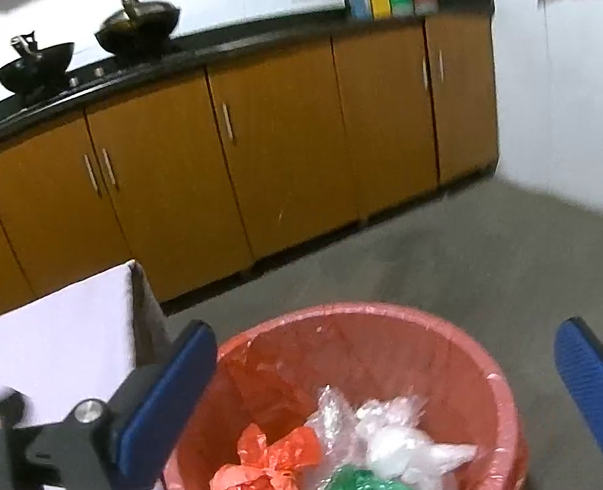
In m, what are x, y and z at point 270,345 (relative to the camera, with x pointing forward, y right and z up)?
(0.405, -0.034, -0.100)

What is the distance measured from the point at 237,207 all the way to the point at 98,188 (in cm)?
45.5

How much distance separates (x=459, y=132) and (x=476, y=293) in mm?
758

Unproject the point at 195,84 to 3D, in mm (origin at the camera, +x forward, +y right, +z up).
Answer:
(1111, -325, 455)

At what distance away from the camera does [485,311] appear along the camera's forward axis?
102.2 cm

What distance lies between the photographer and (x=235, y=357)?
0.387 metres

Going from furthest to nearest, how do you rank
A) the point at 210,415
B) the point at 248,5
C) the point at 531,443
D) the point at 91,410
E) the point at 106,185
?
the point at 248,5
the point at 106,185
the point at 531,443
the point at 210,415
the point at 91,410

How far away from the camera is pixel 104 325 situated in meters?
0.441

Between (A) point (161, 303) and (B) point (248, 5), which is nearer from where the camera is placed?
(A) point (161, 303)

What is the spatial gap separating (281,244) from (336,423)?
1080mm

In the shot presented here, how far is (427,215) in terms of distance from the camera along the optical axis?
1558mm

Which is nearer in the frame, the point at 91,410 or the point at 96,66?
the point at 91,410

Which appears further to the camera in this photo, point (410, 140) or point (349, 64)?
point (410, 140)

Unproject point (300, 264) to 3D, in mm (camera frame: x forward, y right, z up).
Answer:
(1465, -3, -70)

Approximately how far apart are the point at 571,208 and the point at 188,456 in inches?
61.49

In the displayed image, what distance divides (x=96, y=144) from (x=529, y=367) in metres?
1.278

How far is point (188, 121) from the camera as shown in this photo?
1.146 m

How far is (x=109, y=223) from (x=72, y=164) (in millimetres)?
213

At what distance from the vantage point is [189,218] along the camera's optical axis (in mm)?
1261

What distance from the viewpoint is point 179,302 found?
139.1 cm

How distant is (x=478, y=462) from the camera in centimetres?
27.7

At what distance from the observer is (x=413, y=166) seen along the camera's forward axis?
4.954 ft

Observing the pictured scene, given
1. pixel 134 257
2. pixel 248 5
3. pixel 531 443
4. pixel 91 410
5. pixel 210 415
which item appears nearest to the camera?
pixel 91 410
